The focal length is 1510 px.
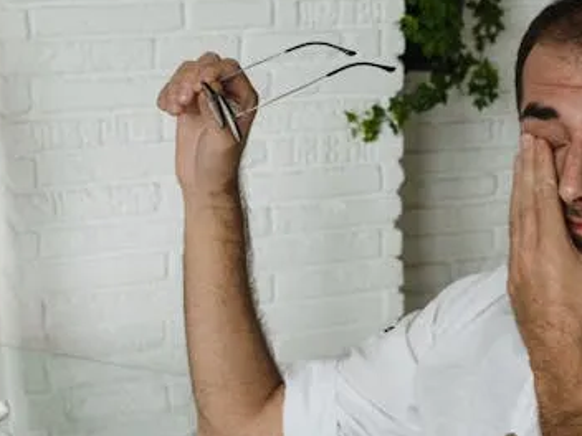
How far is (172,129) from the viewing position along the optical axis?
2.62 metres

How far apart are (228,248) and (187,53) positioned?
2.85ft

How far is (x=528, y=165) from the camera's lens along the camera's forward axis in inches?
58.5

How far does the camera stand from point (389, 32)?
2.80 metres

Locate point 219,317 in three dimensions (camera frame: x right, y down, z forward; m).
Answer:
(-0.08, 0.12, 1.78)

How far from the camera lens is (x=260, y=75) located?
2.70m

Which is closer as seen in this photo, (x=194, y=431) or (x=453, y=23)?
(x=194, y=431)

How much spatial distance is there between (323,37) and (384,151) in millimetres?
253

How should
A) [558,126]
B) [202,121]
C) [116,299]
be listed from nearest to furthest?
[558,126], [202,121], [116,299]

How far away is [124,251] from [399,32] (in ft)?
2.15

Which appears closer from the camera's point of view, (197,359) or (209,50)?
(197,359)

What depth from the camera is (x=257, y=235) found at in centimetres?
277

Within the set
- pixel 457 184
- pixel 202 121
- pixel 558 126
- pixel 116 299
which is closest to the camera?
pixel 558 126

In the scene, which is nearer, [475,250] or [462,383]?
[462,383]

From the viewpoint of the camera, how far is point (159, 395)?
1986 millimetres

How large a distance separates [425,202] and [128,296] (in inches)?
34.2

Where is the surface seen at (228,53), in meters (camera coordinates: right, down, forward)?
(-0.11, -0.29, 2.67)

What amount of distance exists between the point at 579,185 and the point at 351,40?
1309 mm

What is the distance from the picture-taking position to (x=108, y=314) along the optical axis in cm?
265

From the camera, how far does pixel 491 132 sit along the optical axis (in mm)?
3303

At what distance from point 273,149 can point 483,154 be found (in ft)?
2.36

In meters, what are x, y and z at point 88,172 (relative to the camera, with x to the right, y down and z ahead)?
(-0.35, -0.08, 2.58)

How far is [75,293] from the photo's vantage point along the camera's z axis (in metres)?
2.61
